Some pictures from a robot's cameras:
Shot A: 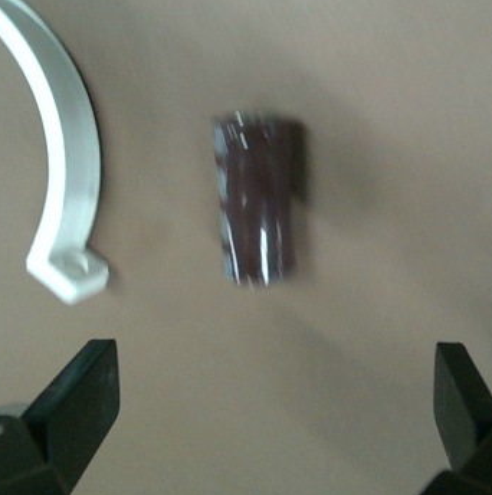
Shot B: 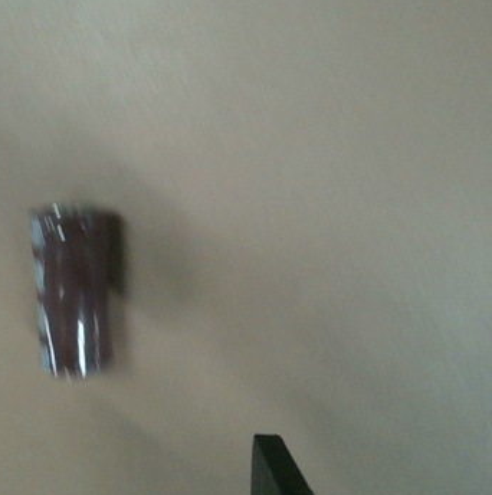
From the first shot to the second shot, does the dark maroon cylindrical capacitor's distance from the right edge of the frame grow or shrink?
grow
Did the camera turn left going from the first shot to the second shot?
no
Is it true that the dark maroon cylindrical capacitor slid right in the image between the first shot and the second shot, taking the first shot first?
no
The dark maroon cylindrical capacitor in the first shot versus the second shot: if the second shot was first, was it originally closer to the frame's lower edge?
yes
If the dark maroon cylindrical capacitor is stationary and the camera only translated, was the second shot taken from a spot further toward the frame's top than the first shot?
yes
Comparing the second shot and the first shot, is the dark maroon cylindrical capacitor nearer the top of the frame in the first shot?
yes
